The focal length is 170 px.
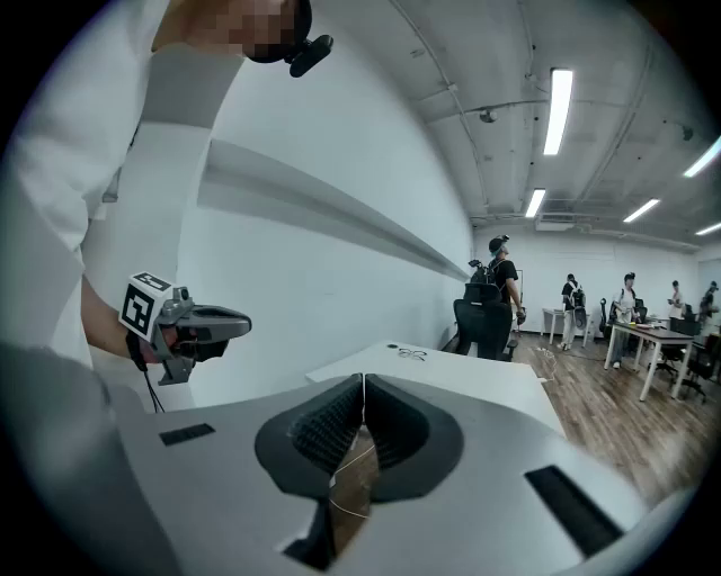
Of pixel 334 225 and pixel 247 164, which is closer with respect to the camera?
pixel 247 164

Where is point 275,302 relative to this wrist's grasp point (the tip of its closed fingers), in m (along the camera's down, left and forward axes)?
(-0.001, 0.340, 0.522)

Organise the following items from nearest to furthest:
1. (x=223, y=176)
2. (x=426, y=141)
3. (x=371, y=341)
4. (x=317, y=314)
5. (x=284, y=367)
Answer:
(x=223, y=176), (x=284, y=367), (x=317, y=314), (x=371, y=341), (x=426, y=141)

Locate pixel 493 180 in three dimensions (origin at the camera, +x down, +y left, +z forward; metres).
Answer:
(-2.166, -2.599, 2.552)

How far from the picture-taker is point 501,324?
1.157 metres

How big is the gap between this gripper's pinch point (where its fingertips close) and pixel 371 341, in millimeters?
1075

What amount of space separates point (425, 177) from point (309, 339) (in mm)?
1658

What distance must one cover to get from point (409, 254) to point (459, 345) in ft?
3.418

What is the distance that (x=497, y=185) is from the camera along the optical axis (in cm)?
266.2

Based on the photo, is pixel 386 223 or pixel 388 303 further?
pixel 388 303

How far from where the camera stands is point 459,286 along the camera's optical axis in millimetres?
3592

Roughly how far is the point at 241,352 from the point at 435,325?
2359 millimetres

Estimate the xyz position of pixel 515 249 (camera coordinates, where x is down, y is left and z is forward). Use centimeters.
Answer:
(-111.1, -422.3, 374.3)

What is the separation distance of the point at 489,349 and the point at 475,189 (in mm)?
3286

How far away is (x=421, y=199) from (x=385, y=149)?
0.574 metres

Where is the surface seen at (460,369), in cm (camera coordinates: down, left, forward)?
(35.0, -42.0, 64.2)

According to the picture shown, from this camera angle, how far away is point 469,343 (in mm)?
1431

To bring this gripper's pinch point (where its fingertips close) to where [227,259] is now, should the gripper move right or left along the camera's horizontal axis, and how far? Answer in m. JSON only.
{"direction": "left", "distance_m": 0.452}

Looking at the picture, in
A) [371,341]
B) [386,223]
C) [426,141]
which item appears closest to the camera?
[386,223]

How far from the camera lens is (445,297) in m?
2.672

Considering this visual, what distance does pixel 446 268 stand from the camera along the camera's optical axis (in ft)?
8.553

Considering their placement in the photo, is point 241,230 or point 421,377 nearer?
point 241,230

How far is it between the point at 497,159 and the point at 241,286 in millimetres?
3723

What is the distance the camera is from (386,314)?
1263 mm

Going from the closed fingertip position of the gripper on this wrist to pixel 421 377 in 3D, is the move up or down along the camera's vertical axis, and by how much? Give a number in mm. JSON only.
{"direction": "down", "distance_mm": 292}

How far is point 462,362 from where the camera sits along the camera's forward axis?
27.91 inches

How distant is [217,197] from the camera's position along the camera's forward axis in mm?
428
